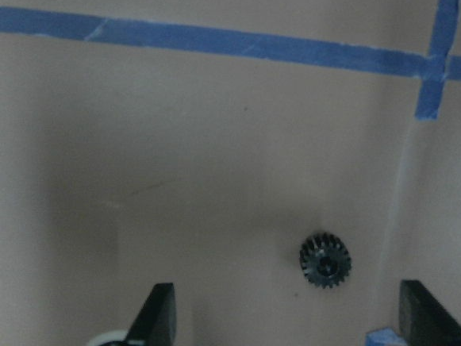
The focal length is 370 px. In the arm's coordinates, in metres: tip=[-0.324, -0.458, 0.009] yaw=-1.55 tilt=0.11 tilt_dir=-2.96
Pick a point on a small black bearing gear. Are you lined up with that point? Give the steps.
Small black bearing gear: pixel (325, 259)
Going straight down, the gripper lands at: (282, 276)
Offset right in the picture ≈ 0.018 m
Offset up in the picture ≈ 0.011 m
Picture right, in the arm's axes = (cos(yaw), sin(yaw)) = (cos(-1.55), sin(-1.55)) = (0.021, -1.000)
Picture up, in the arm's axes = (-sin(yaw), cos(yaw)) = (1.000, 0.021)
Move = offset right × picture right + offset up × picture up = 0.018 × (0.021, -1.000) + 0.011 × (1.000, 0.021) = (0.011, -0.018) m
Goal = tip + move = (-0.324, -0.458) + (0.011, -0.018) = (-0.313, -0.476) m
Distance to move = √(0.011² + (-0.018)²) = 0.021 m
Lined up (within 0.02 m)? 0.021 ≥ 0.02, so no
